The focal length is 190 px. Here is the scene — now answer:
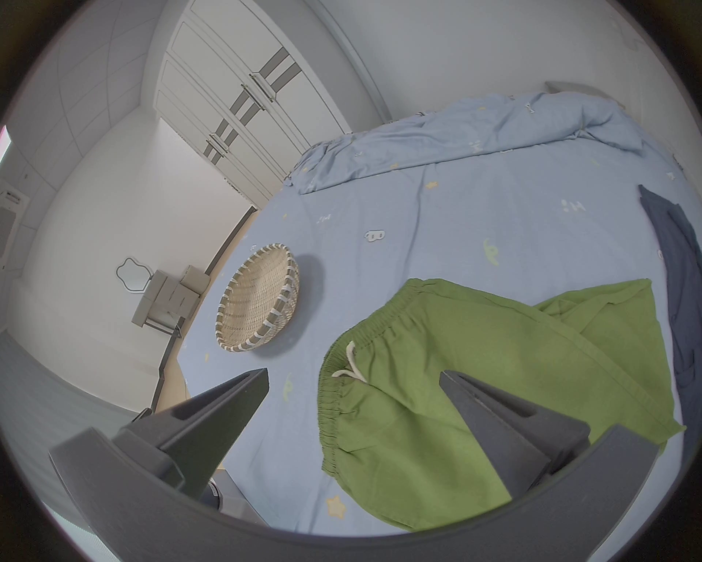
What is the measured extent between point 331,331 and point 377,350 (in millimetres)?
122

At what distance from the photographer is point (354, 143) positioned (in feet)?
2.221

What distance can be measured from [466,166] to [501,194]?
13.8cm

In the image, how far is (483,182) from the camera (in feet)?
1.053

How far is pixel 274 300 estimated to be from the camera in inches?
18.92

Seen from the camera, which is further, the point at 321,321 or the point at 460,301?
the point at 321,321

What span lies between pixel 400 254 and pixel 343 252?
143 mm

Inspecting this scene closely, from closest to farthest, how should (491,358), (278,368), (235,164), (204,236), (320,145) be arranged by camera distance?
(491,358)
(278,368)
(320,145)
(235,164)
(204,236)

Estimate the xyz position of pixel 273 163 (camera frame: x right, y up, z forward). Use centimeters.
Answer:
(-64.7, 98.6, 136.1)

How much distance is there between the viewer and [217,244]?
2795 millimetres

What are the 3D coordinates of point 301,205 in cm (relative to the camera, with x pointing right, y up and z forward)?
(-20.4, 31.2, 74.0)

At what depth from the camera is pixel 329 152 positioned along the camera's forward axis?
0.781m

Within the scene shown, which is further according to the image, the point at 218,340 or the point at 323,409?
the point at 218,340

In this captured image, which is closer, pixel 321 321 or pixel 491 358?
pixel 491 358

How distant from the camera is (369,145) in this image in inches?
23.41

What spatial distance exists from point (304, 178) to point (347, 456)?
3.113ft

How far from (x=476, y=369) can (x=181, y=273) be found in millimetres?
3637

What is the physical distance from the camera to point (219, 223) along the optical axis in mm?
2738

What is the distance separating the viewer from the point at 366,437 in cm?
18.5

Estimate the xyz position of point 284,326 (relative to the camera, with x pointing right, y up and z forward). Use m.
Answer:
(-0.154, -0.105, 0.417)

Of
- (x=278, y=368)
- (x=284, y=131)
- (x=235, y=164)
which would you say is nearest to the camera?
(x=278, y=368)

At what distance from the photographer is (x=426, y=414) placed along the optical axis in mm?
175

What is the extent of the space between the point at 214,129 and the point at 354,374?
2028 millimetres
